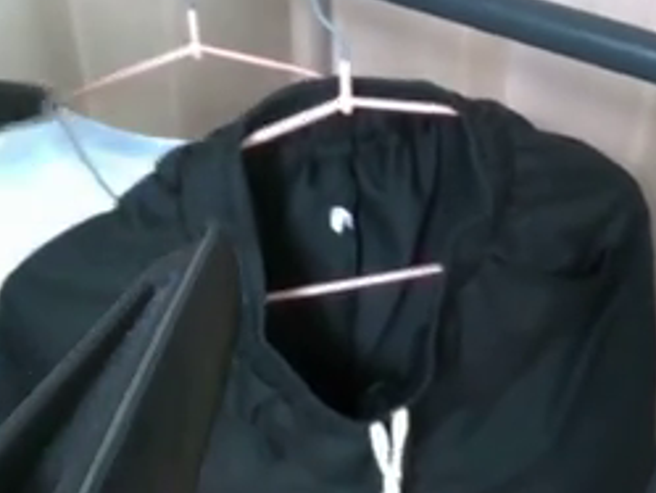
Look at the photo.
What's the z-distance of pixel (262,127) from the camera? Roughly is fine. about 51 cm
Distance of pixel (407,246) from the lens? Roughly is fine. about 57 cm
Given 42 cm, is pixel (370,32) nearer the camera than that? no
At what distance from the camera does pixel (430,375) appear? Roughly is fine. about 58 cm
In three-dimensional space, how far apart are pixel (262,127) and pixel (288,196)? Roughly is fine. about 6 cm
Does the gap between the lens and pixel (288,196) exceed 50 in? no
